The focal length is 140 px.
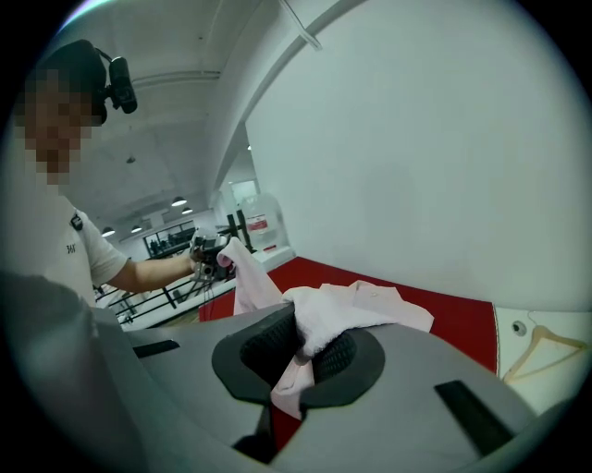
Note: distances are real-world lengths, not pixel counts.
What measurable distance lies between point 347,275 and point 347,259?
0.091m

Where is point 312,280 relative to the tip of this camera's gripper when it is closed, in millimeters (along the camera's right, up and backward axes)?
(63, -203, -654)

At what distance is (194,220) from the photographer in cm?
491.4

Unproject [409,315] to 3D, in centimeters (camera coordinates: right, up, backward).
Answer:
(35.8, -27.0, -36.1)

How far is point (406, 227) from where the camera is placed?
1.517 ft

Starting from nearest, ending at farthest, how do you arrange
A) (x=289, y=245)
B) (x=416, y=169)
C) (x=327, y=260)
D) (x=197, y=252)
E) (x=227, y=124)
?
(x=197, y=252)
(x=416, y=169)
(x=327, y=260)
(x=289, y=245)
(x=227, y=124)

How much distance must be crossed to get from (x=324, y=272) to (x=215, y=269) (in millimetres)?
618

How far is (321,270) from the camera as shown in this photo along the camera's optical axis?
842 millimetres

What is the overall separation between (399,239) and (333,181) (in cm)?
40.0

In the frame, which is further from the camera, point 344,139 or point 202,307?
point 202,307

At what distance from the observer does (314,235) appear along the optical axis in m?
0.893

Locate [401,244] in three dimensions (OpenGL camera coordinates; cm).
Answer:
(40.2, -3.8, -49.4)

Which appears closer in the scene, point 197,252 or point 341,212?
point 197,252

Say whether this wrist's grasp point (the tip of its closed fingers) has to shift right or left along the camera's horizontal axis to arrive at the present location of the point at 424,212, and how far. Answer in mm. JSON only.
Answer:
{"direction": "right", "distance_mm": 436}

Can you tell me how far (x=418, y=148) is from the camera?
0.337 m

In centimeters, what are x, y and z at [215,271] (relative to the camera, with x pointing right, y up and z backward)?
(-22.6, -9.4, -32.2)

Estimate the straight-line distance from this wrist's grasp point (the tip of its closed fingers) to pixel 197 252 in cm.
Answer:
32.6

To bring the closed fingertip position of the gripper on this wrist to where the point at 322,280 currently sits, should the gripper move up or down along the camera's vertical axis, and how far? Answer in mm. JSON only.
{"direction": "down", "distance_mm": 195}

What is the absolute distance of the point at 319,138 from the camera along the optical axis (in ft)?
2.020

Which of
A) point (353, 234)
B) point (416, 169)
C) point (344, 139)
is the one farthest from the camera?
point (353, 234)

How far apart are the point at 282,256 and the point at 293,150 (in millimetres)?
759

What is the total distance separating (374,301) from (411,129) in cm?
64.7

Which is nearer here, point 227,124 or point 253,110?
point 253,110

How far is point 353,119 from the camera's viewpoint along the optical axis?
1.506 ft

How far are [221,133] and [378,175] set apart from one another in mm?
2243

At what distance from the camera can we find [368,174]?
50.9cm

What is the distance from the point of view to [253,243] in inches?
41.97
